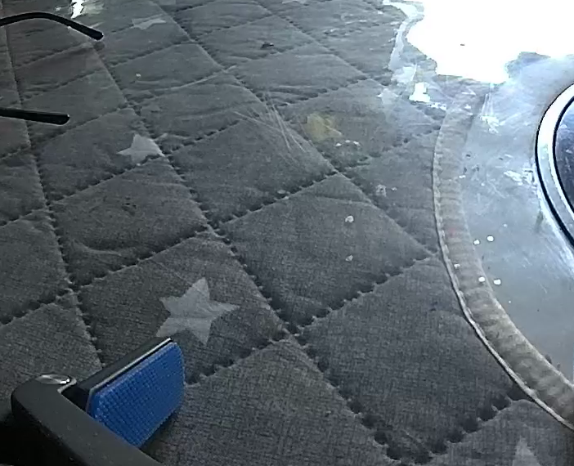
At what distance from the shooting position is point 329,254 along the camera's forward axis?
19.6cm

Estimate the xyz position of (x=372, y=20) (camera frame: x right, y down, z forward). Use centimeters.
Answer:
(4.9, -12.6, 34.2)

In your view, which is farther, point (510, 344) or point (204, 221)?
point (204, 221)

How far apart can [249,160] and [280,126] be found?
0.091 ft

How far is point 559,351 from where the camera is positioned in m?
0.156

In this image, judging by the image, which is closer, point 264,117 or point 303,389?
point 303,389

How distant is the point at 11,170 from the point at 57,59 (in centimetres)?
12.1

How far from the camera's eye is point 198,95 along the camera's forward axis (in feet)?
0.940

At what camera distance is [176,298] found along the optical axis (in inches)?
7.39

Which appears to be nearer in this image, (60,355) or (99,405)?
(99,405)

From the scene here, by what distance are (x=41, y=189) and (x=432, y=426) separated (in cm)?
18.3

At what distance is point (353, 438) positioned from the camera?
144mm

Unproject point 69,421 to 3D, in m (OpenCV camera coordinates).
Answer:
(-0.035, 0.030, 0.090)

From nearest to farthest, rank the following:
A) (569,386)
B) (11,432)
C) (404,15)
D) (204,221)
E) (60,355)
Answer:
(11,432) < (569,386) < (60,355) < (204,221) < (404,15)

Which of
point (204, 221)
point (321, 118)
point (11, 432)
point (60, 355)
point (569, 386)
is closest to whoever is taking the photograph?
point (11, 432)

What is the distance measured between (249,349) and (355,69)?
0.566 feet

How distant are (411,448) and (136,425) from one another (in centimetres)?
6.6

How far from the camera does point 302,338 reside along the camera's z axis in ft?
0.563

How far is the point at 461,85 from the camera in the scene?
27.3 centimetres

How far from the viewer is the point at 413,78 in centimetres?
28.0

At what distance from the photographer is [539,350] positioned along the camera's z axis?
15.7 centimetres

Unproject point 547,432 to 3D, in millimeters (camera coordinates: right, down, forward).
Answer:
(64, 51, 137)

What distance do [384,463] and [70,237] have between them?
0.139 metres
